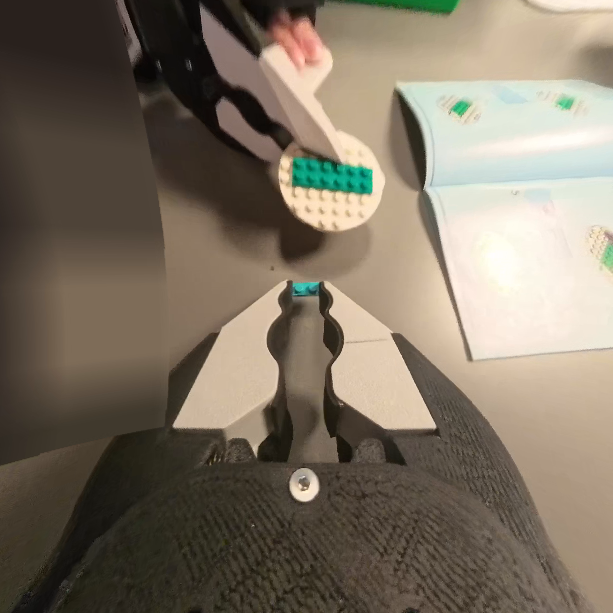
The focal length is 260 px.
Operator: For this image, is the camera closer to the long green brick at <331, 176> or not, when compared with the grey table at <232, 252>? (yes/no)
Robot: Yes
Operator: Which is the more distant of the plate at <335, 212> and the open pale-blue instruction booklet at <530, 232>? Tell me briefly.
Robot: That's the open pale-blue instruction booklet.
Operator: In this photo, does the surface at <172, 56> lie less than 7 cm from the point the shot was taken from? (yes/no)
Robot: No
